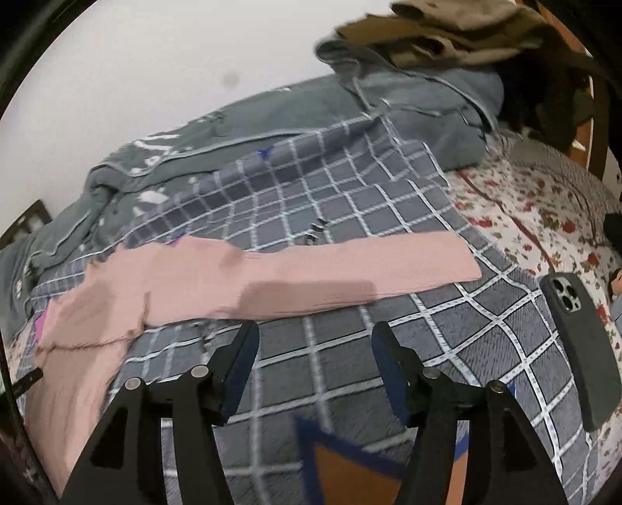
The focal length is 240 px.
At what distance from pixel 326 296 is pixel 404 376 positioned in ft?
0.403

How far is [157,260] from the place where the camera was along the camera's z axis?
0.308 metres

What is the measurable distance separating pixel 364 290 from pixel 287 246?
11.1 cm

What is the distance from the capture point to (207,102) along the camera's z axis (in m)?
0.571

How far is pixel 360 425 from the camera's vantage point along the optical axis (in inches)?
4.16

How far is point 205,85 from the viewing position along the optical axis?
0.534 m

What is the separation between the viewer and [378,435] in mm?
98

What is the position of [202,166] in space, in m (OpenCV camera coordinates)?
(-0.203, -0.176, 0.369)

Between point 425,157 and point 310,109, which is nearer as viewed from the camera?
point 425,157

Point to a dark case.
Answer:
[579,349]

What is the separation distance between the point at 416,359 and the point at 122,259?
0.474 metres

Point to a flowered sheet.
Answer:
(537,209)

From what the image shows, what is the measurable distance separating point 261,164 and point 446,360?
33.9 centimetres

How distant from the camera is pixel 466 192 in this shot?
0.293 meters

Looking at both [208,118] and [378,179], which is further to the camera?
[208,118]

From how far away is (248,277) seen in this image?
0.730 feet

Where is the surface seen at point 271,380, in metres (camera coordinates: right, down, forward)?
(-0.029, 0.076, 0.142)

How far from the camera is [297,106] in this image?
1.202 ft

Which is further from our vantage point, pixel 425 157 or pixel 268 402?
pixel 425 157
